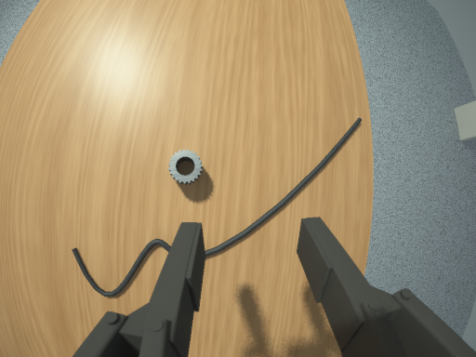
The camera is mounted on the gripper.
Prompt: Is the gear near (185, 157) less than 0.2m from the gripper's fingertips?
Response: yes

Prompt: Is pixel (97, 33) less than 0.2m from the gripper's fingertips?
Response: no

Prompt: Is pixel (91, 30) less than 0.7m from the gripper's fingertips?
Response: yes

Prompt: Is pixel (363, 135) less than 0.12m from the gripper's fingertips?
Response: no

